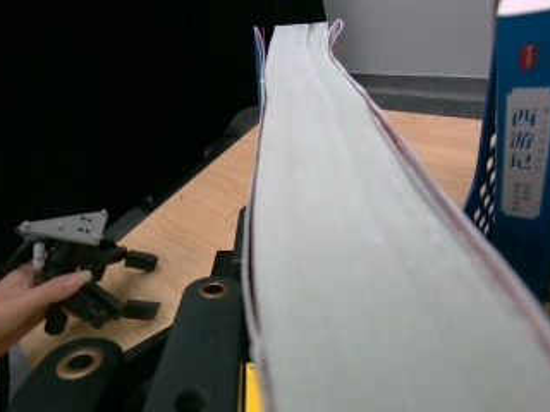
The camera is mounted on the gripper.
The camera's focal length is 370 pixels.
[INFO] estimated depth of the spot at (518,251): 0.240 m
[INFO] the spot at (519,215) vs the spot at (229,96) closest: the spot at (519,215)
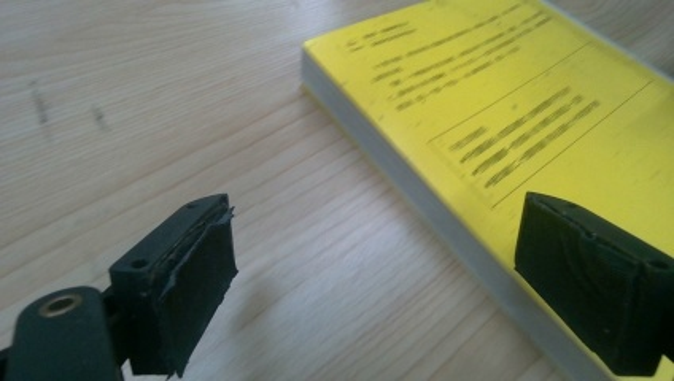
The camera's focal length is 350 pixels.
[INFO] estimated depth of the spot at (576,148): 0.139 m
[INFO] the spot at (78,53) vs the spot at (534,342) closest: the spot at (534,342)
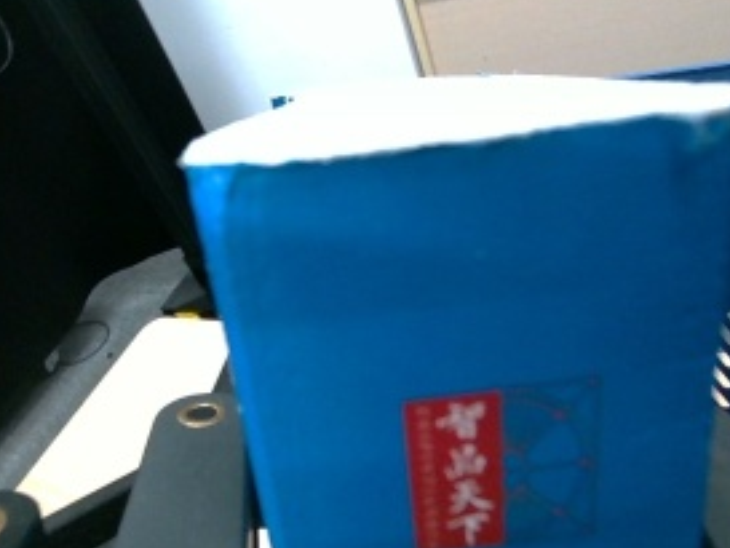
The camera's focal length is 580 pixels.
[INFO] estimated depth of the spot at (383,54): 1.458 m
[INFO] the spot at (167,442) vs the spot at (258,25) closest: the spot at (167,442)
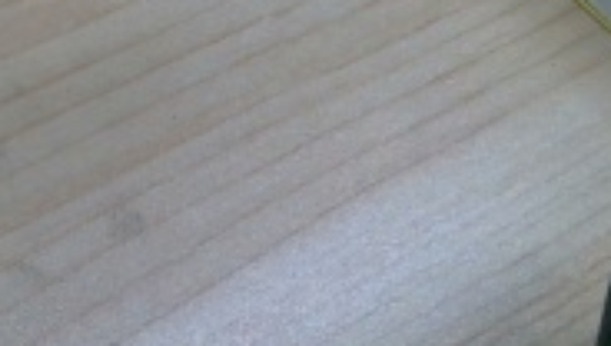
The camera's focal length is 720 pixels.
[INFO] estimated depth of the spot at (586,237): 0.120 m
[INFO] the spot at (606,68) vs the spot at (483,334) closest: the spot at (483,334)
